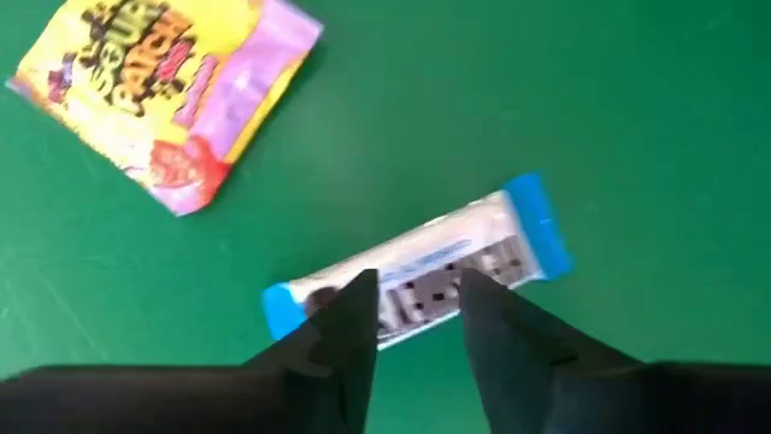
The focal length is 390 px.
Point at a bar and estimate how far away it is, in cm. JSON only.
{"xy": [415, 276], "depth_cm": 12.0}
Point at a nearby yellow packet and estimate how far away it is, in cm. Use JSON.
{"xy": [169, 89], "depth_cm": 12.8}
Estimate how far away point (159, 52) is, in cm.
12.9
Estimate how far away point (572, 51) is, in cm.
13.7
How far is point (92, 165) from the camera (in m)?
0.134
